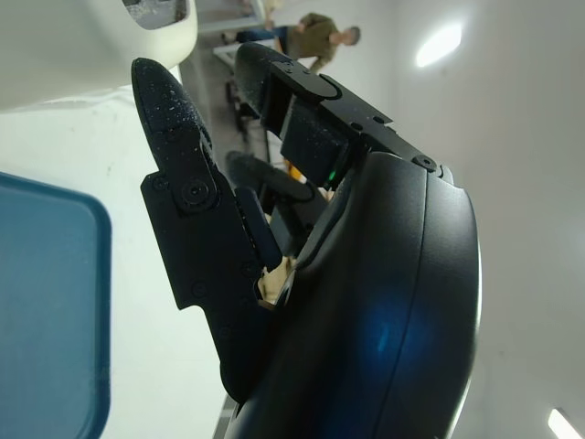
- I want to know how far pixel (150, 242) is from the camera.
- 0.455 m
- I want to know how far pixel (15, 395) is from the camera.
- 0.238 m
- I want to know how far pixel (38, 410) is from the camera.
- 0.255 m
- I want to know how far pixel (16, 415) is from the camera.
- 0.234 m
